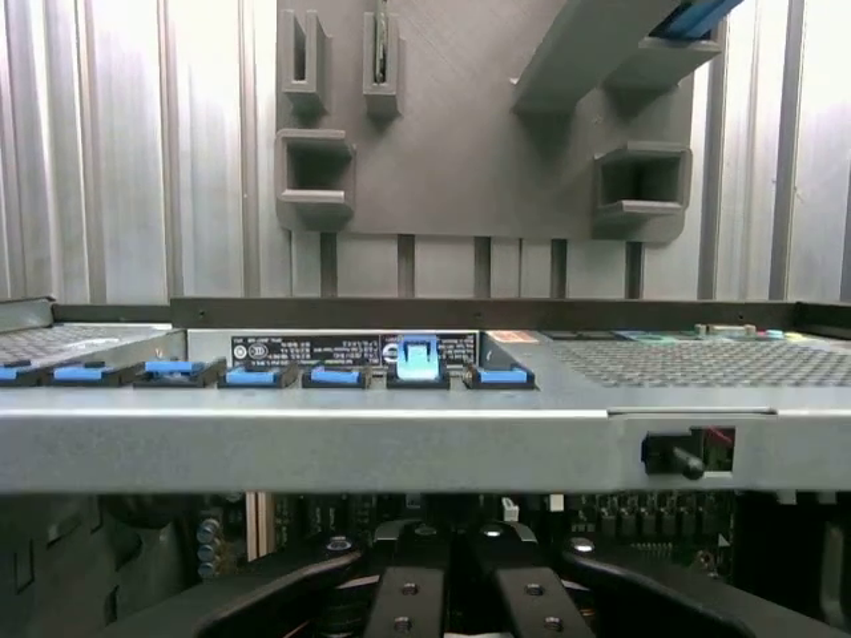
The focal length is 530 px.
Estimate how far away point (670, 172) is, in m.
0.234
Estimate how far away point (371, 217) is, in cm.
26.4
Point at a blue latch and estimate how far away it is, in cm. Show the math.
Position in the image: (418, 364)
Endpoints: (398, 358), (439, 358)
Size in the image = 439 − 398 = 41 px
Physical size ≈ 1.1 cm
Distance from the camera = focal length × physical size / size in the image = 530 × 1.1 / 41 = 14.2 cm
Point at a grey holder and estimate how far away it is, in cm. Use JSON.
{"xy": [314, 158], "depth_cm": 24.2}
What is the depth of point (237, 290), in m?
0.269
